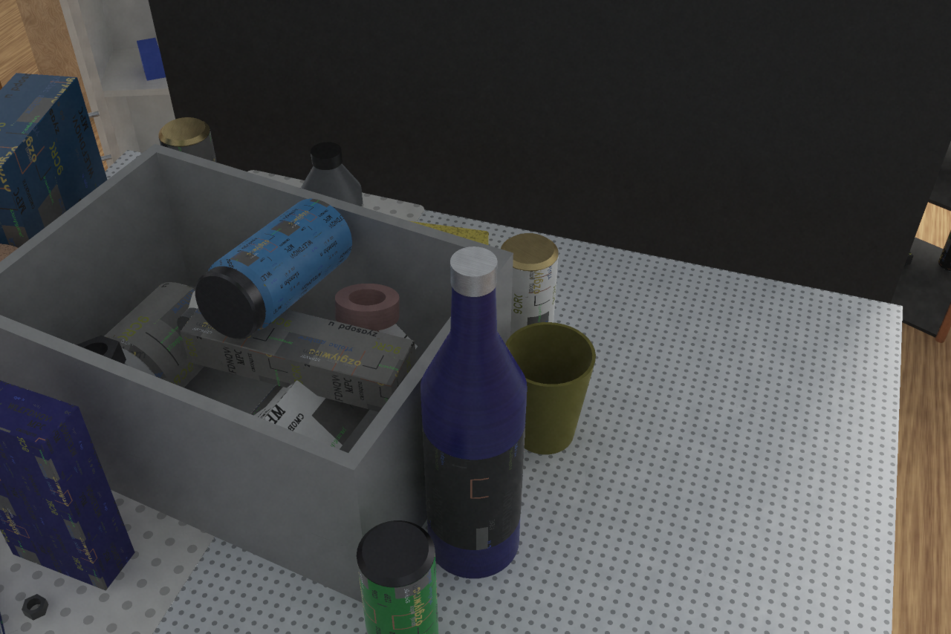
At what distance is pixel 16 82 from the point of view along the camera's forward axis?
990mm

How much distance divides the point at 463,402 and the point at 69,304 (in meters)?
0.436

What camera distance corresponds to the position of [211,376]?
0.987 meters

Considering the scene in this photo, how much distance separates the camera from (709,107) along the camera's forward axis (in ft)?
3.703

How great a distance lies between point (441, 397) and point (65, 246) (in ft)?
1.348

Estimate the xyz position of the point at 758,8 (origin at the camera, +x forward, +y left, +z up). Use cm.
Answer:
(104.0, -28.9, 31.5)

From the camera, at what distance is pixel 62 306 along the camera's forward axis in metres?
0.920

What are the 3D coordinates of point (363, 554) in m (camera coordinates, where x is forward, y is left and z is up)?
(0.684, 0.075, -0.159)

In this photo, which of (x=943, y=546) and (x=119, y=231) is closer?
(x=119, y=231)

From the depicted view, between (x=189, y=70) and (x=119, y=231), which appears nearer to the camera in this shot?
(x=119, y=231)

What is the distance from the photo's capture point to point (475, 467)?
72.9 centimetres

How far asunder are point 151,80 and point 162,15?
0.778m

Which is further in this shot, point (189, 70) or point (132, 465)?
point (189, 70)

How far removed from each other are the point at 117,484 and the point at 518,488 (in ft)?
1.164

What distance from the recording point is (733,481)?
89.8cm

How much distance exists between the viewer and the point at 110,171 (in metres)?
1.249

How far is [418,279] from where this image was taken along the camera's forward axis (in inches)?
36.19
